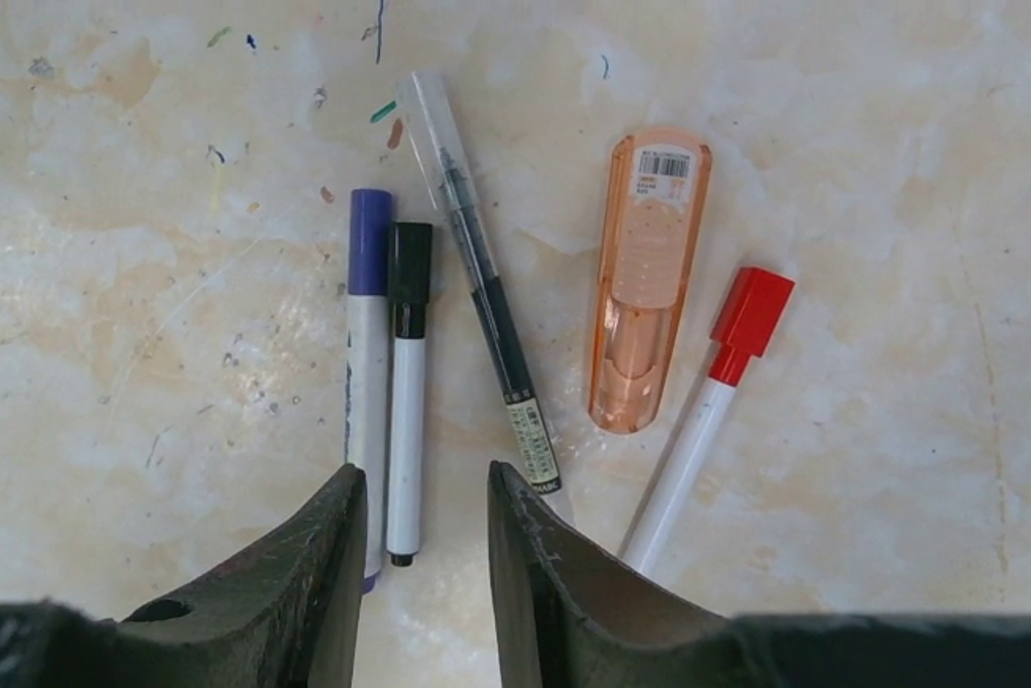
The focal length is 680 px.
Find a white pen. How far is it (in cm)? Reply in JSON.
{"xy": [410, 240], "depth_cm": 19.4}
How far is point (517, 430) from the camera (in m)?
0.20
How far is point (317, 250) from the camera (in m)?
0.21
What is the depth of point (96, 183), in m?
0.21
